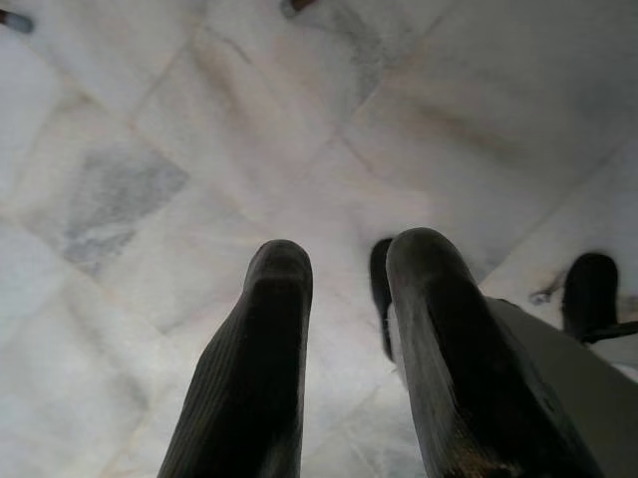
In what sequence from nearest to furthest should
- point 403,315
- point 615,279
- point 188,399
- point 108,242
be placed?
point 188,399, point 403,315, point 615,279, point 108,242

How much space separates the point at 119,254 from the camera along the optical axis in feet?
2.257

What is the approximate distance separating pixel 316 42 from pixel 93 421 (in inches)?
29.73

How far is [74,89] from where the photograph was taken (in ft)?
2.223

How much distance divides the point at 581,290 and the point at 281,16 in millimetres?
631

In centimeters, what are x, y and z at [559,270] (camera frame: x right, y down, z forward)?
(36.7, 5.0, 62.5)

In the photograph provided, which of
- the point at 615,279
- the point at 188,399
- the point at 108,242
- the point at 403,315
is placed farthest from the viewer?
the point at 108,242

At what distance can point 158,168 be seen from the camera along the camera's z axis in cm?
66.9

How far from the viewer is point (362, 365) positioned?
661 mm

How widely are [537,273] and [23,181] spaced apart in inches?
34.09

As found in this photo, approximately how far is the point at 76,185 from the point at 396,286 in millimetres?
743

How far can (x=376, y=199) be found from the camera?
641mm

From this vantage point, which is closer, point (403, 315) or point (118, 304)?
point (403, 315)

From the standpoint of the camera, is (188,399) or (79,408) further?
(79,408)

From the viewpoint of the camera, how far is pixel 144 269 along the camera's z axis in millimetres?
685

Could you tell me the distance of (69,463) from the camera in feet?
2.410

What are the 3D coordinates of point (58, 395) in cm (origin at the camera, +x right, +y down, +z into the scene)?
(-47.3, 28.4, 72.4)

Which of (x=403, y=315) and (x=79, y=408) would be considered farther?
(x=79, y=408)

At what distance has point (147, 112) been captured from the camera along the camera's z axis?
2.182ft

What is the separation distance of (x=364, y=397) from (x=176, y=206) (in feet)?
1.446

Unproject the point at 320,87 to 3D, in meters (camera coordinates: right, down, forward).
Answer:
(-0.003, -0.236, 0.637)

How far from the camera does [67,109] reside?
68.1 centimetres

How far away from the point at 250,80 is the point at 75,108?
0.305 meters
